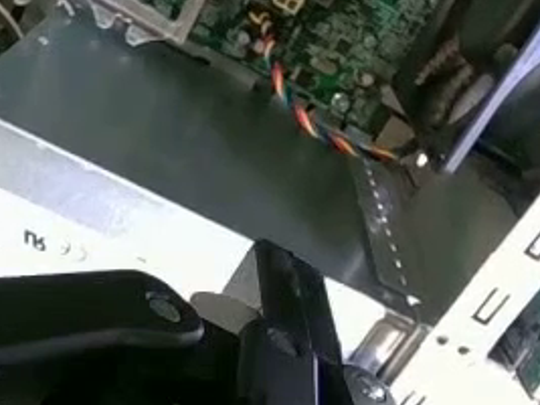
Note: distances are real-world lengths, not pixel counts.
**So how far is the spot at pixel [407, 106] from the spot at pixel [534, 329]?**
14 centimeters

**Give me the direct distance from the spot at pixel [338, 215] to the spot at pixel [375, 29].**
10 centimeters

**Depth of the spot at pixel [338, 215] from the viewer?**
27 centimeters

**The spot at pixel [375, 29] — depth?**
34 centimeters

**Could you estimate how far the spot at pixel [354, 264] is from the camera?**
24 centimeters

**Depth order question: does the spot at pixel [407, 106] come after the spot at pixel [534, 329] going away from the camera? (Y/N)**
N

